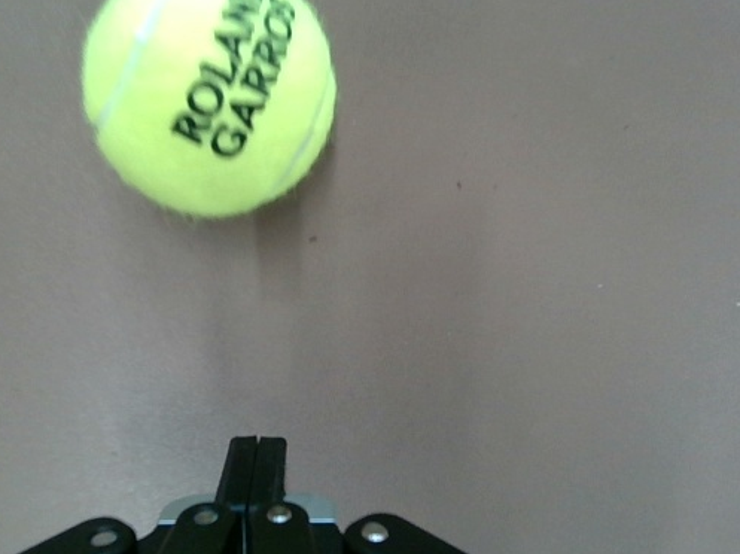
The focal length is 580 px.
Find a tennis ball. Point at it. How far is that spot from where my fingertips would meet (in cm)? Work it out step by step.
Where the fingertips would meet: at (258, 471), depth ≈ 16.4 cm
Tennis ball: at (209, 84), depth ≈ 13.2 cm
Forward = object depth - fingertip depth = 13.2 - 16.4 = -3.2 cm
Right of the fingertips ≈ -0.9 cm
Down from the fingertips ≈ -10.1 cm
Total distance = √(forward² + right² + down²) = √((-3.2)² + (-0.9)² + (-10.1)²) = 10.6 cm
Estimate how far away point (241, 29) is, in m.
0.133
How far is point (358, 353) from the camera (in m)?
0.228
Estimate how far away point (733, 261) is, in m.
0.240
